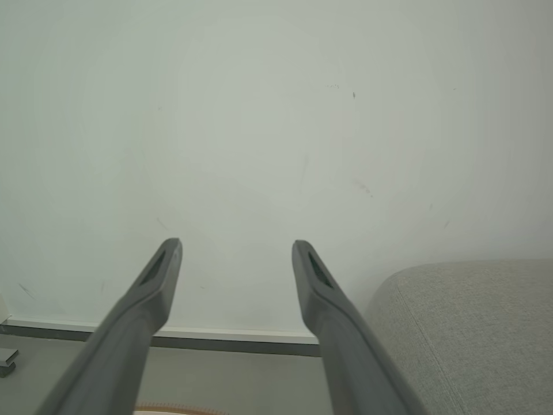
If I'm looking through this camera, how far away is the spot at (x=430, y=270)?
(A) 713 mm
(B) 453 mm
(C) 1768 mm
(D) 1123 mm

(B)

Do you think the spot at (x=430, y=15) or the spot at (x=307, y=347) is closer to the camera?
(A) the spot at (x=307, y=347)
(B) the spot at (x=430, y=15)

(B)

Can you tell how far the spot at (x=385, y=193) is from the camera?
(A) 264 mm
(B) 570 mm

(B)

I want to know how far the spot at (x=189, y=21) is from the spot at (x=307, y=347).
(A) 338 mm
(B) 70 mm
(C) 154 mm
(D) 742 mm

(D)

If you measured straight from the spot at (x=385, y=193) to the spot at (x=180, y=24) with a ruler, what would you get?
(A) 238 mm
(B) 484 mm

(B)

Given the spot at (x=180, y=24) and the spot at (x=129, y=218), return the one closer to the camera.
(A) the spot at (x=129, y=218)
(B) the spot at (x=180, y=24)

(B)

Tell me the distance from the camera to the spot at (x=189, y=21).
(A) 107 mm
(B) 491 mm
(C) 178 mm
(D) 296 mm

(B)

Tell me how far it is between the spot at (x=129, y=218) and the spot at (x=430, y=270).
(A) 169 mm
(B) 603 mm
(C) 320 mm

(B)

